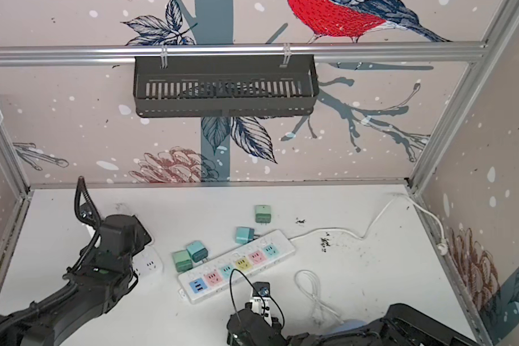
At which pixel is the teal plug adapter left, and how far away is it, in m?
(198, 253), 1.053 m
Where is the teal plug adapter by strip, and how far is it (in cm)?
(243, 235), 109.0 cm
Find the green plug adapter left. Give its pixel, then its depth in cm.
(182, 262), 104.4 cm
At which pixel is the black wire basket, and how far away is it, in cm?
(197, 86), 107.8 cm
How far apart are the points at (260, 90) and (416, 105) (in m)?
0.407
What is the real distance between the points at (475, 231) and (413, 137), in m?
0.311
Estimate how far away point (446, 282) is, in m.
1.024
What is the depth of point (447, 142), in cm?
112.3
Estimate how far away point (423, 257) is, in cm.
107.0
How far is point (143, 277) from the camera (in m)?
1.020
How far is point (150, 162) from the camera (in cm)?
122.6
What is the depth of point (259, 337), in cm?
71.6
